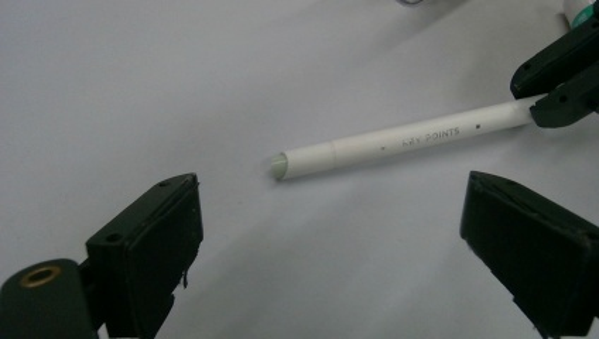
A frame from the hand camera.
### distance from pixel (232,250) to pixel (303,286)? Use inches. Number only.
1.3

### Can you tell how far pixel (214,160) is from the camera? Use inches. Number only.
5.9

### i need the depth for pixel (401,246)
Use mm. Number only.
131

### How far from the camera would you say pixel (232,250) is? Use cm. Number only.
12.7

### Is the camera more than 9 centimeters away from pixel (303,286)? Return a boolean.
True

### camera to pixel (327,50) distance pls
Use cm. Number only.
19.1

